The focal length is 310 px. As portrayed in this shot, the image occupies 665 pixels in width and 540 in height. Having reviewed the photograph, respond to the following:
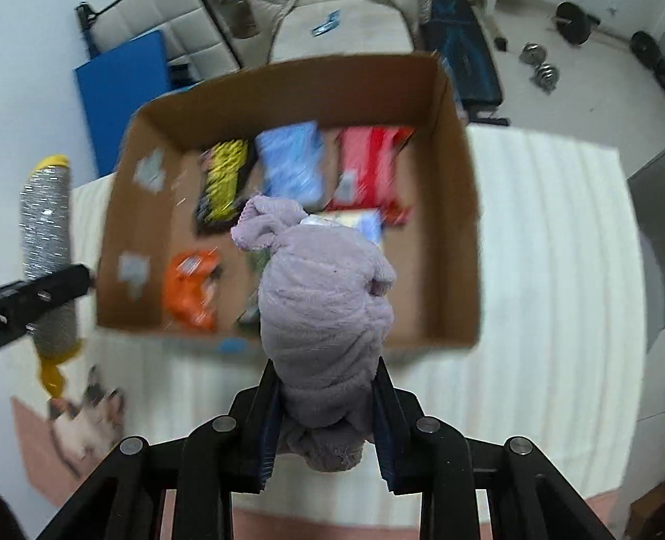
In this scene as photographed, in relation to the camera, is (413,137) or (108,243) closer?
(108,243)

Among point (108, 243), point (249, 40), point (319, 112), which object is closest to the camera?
point (108, 243)

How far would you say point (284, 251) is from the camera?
0.097 metres

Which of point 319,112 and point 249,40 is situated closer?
point 319,112

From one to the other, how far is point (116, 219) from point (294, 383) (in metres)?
0.283

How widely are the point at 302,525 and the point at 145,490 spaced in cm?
32.1

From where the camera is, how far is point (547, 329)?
0.267 m

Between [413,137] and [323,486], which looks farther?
[413,137]

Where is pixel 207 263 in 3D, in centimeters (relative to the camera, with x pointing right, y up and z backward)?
(-12.3, 0.7, -29.2)

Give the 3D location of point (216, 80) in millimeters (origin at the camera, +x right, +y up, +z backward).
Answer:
(-113, 190, -254)

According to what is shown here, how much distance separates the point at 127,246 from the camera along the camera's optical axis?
28.0 centimetres

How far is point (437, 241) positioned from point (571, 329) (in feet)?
0.600

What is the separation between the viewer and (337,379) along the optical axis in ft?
0.308

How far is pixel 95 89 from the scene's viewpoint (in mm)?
573

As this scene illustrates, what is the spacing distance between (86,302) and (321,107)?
1.411 ft

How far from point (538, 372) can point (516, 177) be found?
214 millimetres

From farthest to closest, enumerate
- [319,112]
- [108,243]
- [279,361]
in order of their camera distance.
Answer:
[319,112]
[108,243]
[279,361]

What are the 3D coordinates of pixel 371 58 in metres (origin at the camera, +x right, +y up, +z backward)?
(0.035, 0.189, -0.233)

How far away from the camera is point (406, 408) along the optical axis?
0.275ft

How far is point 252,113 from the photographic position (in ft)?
1.008

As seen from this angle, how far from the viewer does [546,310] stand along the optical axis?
0.271 m

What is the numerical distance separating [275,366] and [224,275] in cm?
24.9

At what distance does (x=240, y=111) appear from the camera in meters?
0.304
